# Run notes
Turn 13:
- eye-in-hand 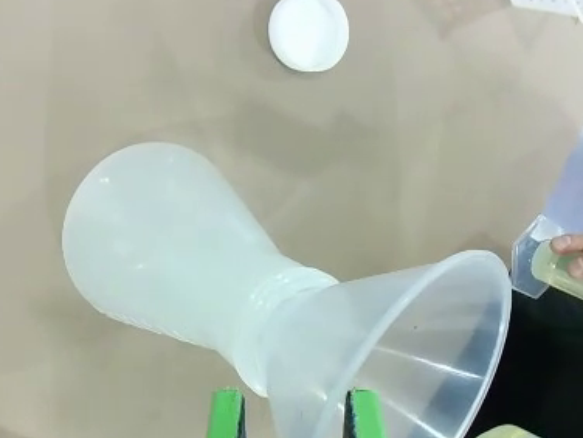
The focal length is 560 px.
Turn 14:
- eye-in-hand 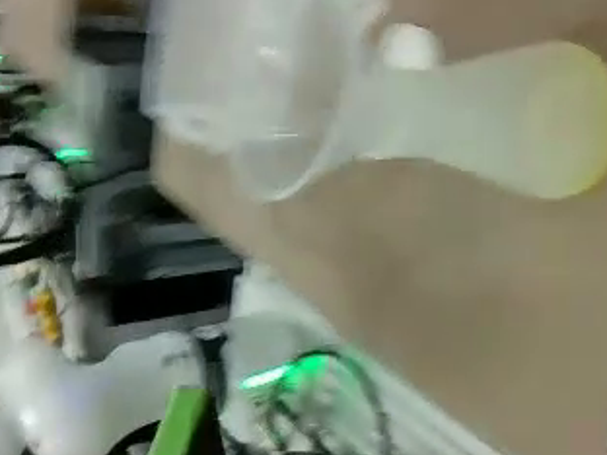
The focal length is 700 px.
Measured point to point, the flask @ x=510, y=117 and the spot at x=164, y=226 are 213 cm apart.
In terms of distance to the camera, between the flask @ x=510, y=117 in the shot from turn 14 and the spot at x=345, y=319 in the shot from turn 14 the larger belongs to the spot at x=345, y=319 in the shot from turn 14.
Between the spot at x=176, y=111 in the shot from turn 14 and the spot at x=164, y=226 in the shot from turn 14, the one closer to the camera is the spot at x=176, y=111 in the shot from turn 14.
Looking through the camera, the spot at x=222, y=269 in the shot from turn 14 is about 253 cm away.
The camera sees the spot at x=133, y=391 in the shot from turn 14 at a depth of 84 cm.
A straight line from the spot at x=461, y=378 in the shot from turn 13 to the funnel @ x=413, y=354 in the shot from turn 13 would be 2 cm long.
